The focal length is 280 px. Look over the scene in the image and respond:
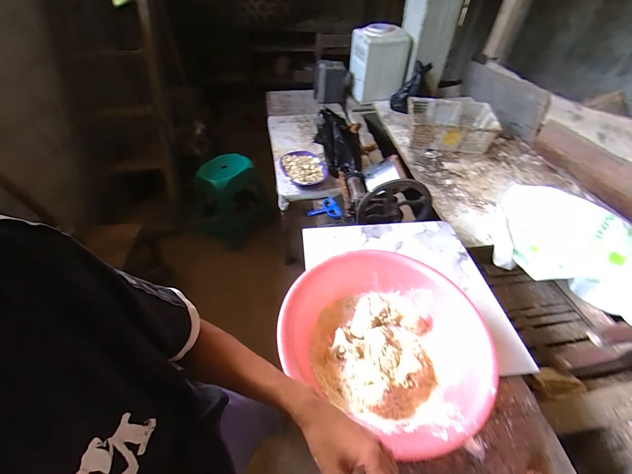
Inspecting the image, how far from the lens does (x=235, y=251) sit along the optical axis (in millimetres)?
2085

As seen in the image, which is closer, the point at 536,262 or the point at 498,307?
the point at 498,307

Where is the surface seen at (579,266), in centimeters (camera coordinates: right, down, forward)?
(89.2, 9.9, 96.4)

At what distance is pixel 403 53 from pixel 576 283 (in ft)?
6.181

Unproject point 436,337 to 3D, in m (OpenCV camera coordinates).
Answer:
(0.279, 0.233, 0.656)

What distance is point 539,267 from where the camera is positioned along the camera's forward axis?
1.058 metres

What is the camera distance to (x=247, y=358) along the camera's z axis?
38.7 centimetres

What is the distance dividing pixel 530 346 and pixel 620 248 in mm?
440

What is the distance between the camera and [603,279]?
0.929 metres

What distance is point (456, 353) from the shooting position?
605 mm

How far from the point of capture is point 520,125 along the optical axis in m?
1.766

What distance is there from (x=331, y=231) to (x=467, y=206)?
81.5cm

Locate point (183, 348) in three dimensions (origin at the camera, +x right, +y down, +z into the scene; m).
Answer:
(-0.170, 0.143, 0.365)

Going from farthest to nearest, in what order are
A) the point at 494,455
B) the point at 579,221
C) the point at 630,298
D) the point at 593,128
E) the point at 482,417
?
the point at 593,128, the point at 579,221, the point at 630,298, the point at 494,455, the point at 482,417

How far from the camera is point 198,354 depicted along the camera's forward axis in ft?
1.238

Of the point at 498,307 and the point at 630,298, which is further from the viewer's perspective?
the point at 630,298

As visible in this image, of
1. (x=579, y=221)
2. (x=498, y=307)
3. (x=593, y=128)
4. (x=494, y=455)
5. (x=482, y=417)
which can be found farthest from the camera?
(x=593, y=128)

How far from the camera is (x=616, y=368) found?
1008 millimetres

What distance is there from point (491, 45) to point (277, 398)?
2.621 meters

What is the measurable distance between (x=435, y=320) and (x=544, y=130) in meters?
1.673

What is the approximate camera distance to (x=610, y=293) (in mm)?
922

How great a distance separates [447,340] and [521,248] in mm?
736

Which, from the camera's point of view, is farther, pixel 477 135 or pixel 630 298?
pixel 477 135
